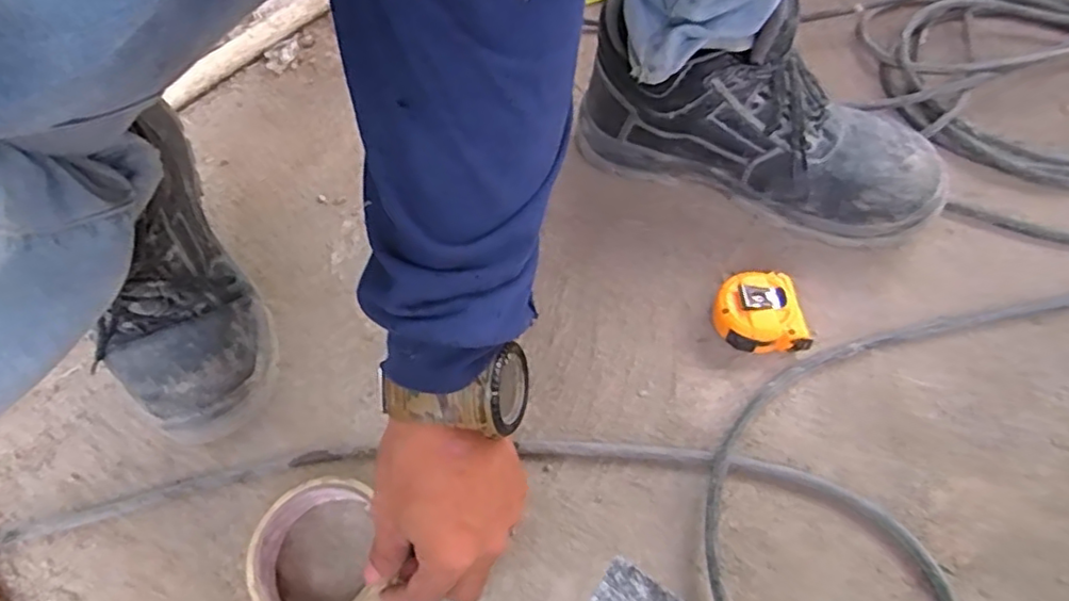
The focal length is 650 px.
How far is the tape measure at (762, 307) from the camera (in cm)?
46.9
